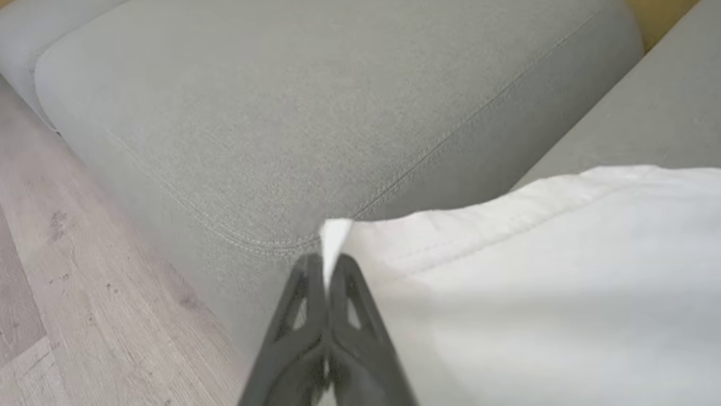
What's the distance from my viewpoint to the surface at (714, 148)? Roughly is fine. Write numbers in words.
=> Two hundred seventy-three millimetres.
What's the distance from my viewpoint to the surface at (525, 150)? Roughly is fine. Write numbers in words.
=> Four hundred fifty-eight millimetres.
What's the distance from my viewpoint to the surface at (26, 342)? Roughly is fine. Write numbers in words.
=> Eight hundred twenty-eight millimetres.
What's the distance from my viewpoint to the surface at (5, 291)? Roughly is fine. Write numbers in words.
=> Nine hundred sixty-four millimetres.
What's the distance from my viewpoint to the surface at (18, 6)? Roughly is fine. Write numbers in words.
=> One thousand five hundred ninety-four millimetres.
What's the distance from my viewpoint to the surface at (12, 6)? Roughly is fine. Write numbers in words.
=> One thousand six hundred forty-two millimetres.
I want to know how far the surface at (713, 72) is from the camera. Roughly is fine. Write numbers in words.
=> Three hundred thirty-four millimetres.
